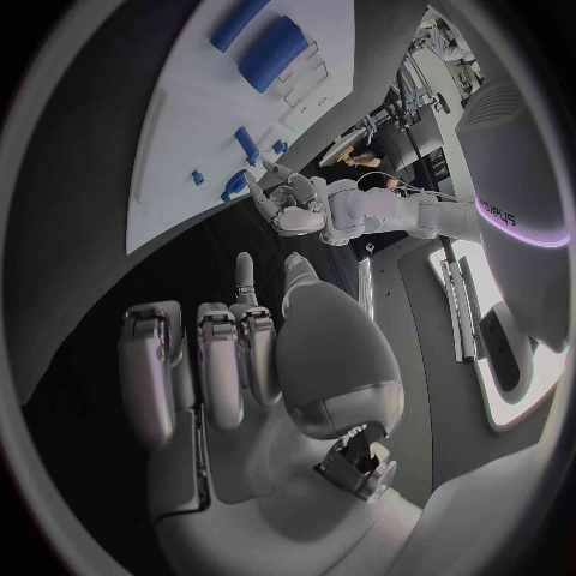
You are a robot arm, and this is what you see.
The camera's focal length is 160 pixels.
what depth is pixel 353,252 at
Its depth is about 267.3 cm.
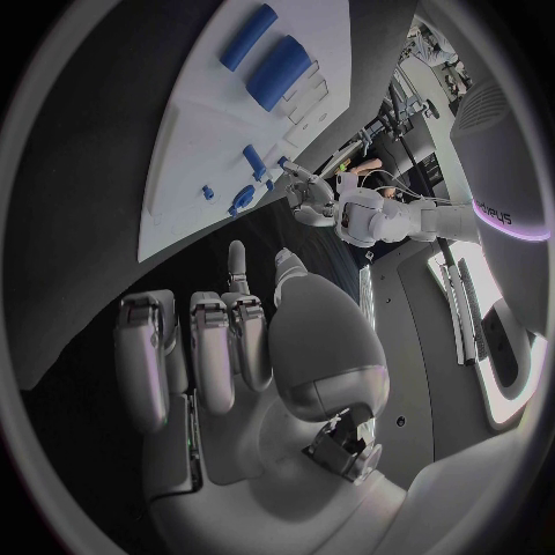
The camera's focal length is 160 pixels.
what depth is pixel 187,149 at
Its depth is about 11.3 cm.
